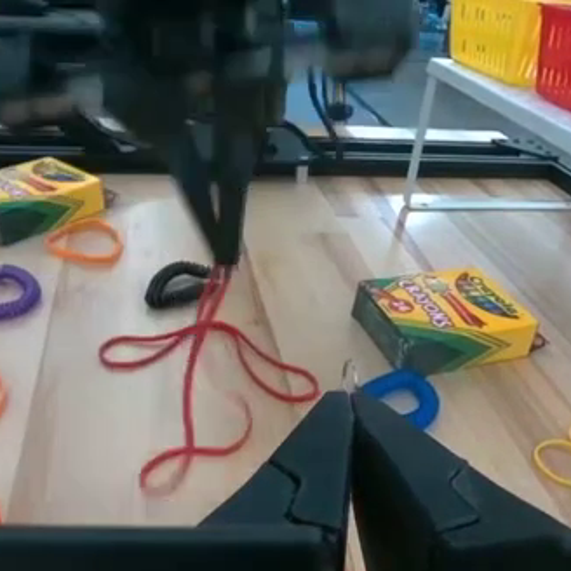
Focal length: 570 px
For the box seen at column 444, row 322, the width is 10 centimetres.
The purple coil has a depth from the camera of 35 centimetres.
The box seen at column 444, row 322 sits 35 centimetres from the camera.
In the real scene, the box seen at column 444, row 322 and the purple coil seen at column 7, row 310 are separated by 27 centimetres, point to point.
